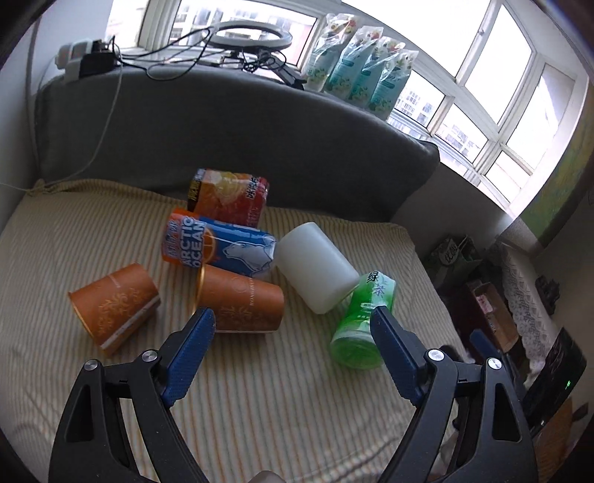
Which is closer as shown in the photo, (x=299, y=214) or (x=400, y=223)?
(x=299, y=214)

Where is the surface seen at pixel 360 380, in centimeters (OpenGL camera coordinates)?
(7.9, -15.6, -22.6)

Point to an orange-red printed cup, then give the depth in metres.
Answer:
[228,196], 0.256 metres

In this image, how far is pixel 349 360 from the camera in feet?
0.728

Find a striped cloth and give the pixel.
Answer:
(55, 242)

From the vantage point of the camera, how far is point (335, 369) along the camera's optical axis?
0.229m

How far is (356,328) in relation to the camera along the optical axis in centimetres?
21.2

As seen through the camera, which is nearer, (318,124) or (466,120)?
(318,124)

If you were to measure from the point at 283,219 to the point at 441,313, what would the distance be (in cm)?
33.3

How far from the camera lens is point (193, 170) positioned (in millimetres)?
323

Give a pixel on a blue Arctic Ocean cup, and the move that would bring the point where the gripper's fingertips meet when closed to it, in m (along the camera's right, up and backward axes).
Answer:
[219,246], offset (-0.074, 0.035, -0.094)

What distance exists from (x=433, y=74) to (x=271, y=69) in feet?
3.716

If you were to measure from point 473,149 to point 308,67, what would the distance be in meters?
1.619

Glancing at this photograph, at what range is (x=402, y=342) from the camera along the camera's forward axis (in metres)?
0.079

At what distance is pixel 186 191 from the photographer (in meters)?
0.337

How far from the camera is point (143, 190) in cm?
30.6

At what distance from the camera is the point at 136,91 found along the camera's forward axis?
20.7 cm

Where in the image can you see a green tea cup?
(366, 316)

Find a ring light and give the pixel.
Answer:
(252,33)

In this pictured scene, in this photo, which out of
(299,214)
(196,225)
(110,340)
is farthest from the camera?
(299,214)

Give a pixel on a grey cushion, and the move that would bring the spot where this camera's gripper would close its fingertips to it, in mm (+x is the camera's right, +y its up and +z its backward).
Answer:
(241, 130), offset (-74, 206, -169)

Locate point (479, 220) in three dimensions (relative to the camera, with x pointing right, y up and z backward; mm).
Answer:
(663, 95, -608)

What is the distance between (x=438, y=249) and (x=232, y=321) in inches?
28.11
